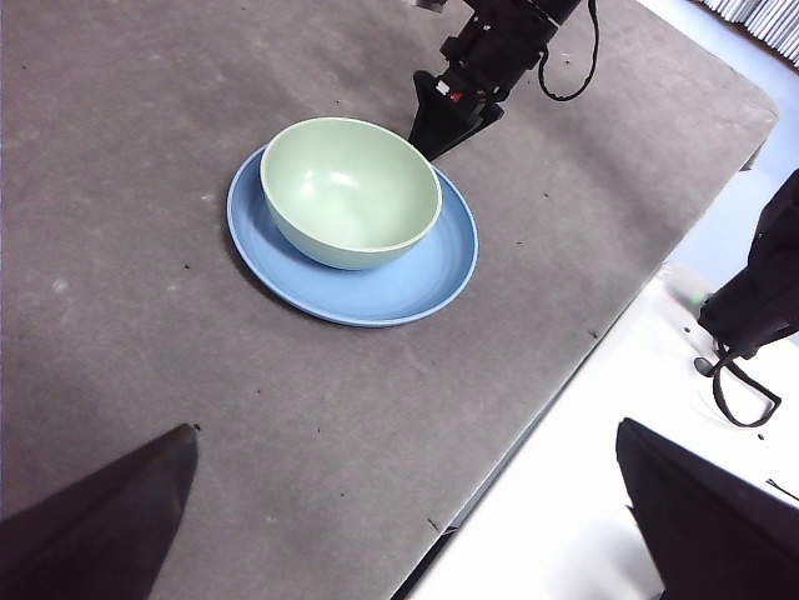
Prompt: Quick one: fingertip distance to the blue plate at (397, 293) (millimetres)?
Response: 326 mm

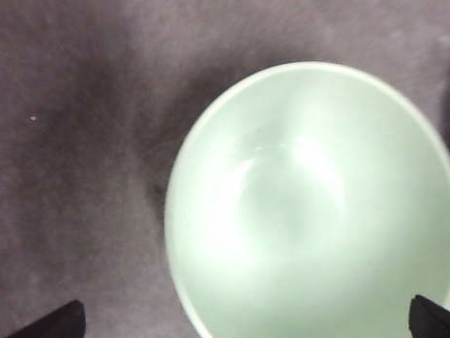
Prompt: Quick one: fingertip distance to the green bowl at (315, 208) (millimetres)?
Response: 127 mm

